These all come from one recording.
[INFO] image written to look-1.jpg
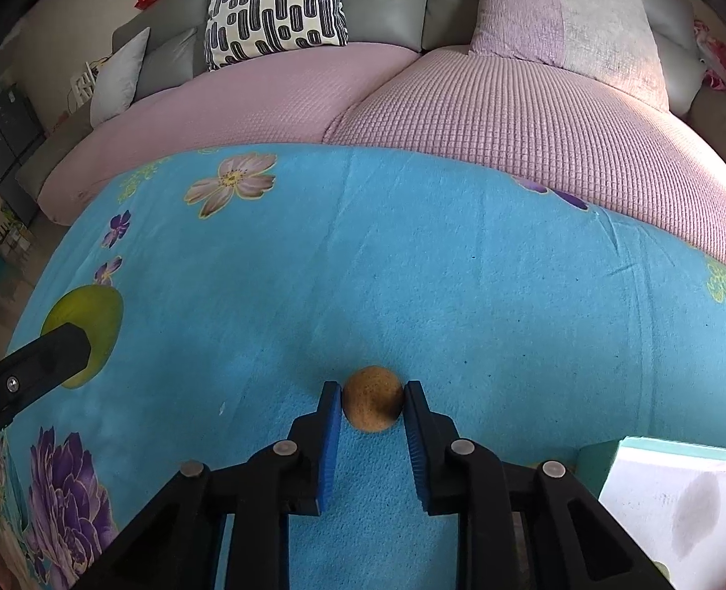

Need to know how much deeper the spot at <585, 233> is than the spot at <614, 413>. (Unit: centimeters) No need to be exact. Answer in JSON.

{"answer_cm": 5}

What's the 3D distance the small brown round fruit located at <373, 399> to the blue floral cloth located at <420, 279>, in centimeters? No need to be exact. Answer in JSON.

{"answer_cm": 7}

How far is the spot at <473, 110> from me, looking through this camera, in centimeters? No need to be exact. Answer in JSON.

{"answer_cm": 25}

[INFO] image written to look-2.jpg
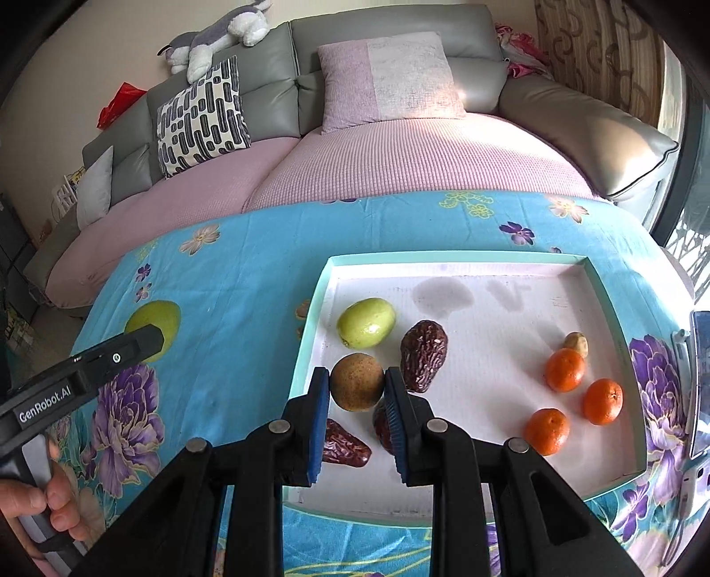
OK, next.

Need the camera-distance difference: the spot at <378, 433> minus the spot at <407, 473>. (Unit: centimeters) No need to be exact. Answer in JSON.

{"answer_cm": 11}

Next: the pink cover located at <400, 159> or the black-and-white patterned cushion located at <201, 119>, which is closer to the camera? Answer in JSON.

{"answer": "pink cover"}

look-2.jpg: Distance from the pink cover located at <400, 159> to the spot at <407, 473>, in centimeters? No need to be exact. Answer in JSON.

{"answer_cm": 50}

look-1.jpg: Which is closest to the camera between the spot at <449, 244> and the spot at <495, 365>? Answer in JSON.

{"answer": "spot at <495, 365>"}

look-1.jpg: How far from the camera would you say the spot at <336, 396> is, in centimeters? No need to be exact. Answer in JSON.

{"answer_cm": 11}

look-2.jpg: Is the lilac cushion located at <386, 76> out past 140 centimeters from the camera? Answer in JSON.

{"answer": false}

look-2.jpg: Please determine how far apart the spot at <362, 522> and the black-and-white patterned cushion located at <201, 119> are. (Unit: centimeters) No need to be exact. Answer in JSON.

{"answer_cm": 106}

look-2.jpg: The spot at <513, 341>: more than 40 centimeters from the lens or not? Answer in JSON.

{"answer": false}

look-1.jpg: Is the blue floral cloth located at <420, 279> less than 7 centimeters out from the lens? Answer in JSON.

{"answer": false}

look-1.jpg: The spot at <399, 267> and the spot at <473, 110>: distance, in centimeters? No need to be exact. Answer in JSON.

{"answer_cm": 22}

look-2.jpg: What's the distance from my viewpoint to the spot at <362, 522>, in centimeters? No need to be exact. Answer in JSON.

{"answer_cm": 13}

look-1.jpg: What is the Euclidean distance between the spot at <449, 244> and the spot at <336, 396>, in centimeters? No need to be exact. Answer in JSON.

{"answer_cm": 10}

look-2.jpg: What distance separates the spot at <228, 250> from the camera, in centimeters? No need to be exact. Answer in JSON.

{"answer_cm": 38}

